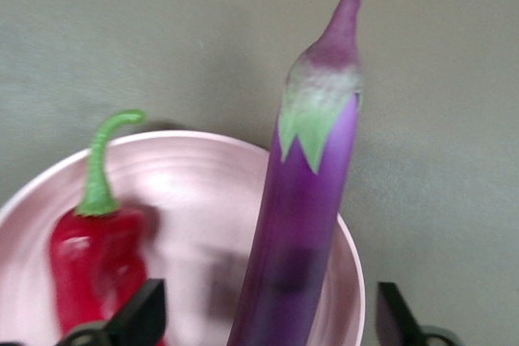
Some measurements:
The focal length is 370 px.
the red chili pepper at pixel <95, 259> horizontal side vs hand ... left
